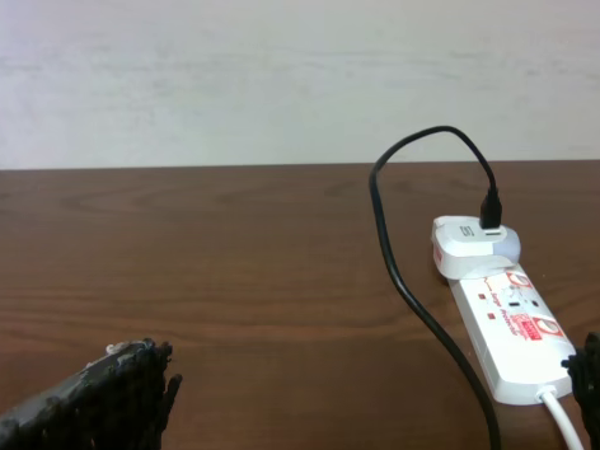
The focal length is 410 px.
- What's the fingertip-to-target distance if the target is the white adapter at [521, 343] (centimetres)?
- 22.8 centimetres
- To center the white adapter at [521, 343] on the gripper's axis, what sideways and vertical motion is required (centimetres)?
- 11.1 centimetres right and 12.3 centimetres down
